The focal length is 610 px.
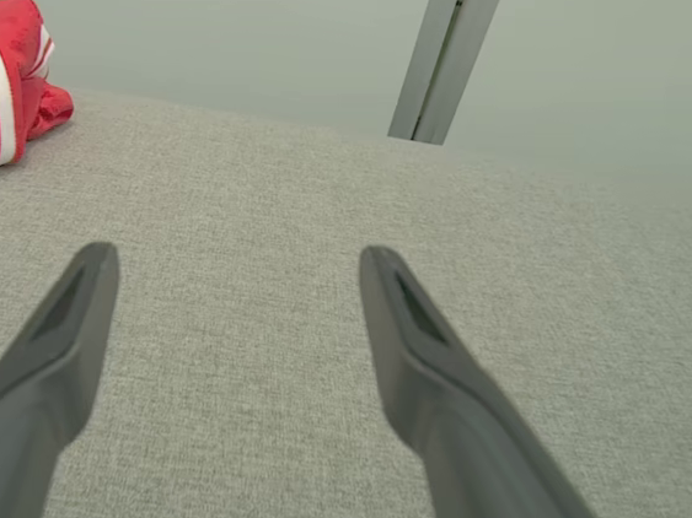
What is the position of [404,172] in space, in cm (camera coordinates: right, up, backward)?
(3.8, 5.9, -41.7)

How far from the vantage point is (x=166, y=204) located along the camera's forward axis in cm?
31.2

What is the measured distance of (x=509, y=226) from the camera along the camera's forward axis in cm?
38.2

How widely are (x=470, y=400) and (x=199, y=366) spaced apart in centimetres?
17.1

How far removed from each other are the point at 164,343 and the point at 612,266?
0.26m

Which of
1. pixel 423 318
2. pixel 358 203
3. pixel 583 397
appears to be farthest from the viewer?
pixel 358 203

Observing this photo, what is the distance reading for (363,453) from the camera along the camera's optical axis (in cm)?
22.4

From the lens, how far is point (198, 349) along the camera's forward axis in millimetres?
238

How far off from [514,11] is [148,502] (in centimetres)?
69.3

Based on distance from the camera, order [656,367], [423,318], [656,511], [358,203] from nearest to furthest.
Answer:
[423,318] → [656,511] → [656,367] → [358,203]

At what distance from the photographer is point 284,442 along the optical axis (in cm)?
21.7

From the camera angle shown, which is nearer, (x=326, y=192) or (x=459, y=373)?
(x=459, y=373)

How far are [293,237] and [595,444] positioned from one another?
15.8 cm

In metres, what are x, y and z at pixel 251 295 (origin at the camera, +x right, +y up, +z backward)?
(-0.043, -0.016, -0.270)

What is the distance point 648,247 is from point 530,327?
14.6 centimetres

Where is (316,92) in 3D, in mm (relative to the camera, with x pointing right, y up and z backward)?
(-37, 210, -755)

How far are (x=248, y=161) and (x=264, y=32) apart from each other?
1.289ft

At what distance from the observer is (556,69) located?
2.517 feet

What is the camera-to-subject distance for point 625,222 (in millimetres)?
428

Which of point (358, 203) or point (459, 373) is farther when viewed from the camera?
point (358, 203)

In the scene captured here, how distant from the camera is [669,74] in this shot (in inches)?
30.81

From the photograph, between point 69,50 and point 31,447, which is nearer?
point 31,447

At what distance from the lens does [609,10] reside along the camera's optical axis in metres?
0.73
